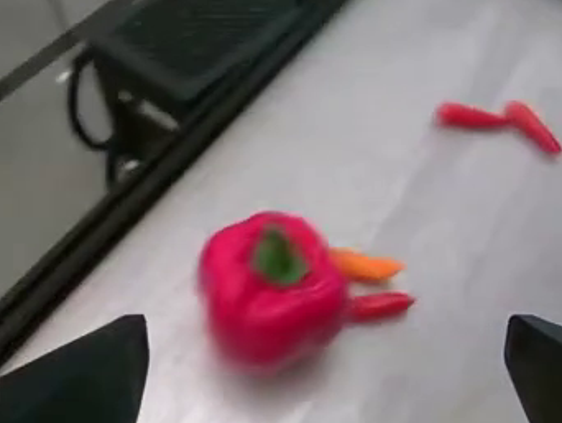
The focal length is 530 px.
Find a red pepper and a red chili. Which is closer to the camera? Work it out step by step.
Red pepper: pixel (273, 285), depth ≈ 24.3 cm
Red chili: pixel (518, 112), depth ≈ 40.6 cm
Comparison: 24.3 < 40.6
Closer: red pepper
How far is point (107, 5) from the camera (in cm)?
181.2
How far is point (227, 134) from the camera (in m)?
0.391
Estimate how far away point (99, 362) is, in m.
0.084
